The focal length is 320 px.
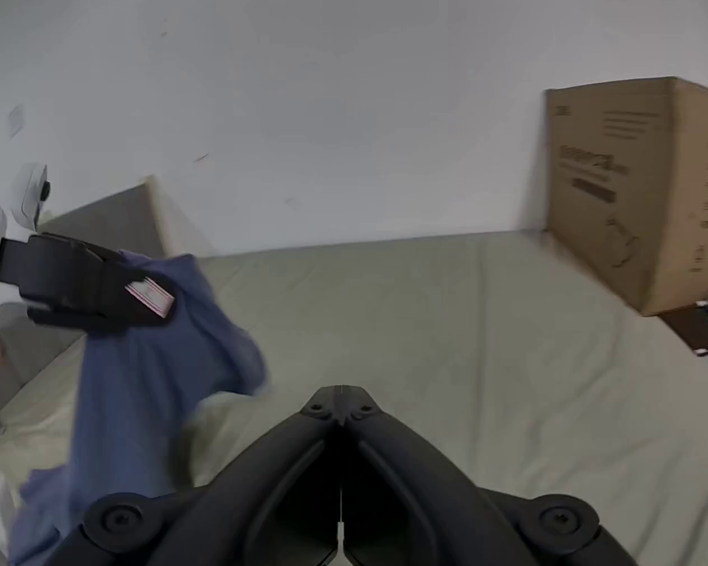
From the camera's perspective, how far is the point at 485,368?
494 mm

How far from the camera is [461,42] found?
0.784 meters

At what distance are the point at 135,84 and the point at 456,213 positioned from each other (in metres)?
1.370

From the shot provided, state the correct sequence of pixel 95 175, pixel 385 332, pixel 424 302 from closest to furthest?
pixel 385 332
pixel 424 302
pixel 95 175

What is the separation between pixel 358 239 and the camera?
3.721 feet

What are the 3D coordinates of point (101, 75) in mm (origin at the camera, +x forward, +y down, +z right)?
(880, -886, -1099)

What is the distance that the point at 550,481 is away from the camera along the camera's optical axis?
29.3 centimetres

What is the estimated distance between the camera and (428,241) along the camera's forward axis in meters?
1.036

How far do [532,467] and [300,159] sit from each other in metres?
1.043

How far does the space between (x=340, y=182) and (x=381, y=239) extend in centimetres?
24.7

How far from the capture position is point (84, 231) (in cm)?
74.7

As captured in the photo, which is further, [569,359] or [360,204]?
[360,204]

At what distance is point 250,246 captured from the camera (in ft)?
3.890

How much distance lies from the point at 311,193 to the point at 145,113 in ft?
2.551

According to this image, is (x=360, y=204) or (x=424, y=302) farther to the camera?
(x=360, y=204)

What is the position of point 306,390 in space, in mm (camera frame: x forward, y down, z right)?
(507, 179, -78)

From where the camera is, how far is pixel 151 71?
0.886 meters

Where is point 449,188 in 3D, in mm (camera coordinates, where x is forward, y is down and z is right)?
(1021, -316, 327)

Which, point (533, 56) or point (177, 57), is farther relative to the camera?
point (177, 57)

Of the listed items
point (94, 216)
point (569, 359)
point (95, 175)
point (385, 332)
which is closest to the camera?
point (569, 359)

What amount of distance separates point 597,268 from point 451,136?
60.8cm

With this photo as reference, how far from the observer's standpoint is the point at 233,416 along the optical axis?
46.1 centimetres

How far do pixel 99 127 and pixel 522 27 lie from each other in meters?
1.731
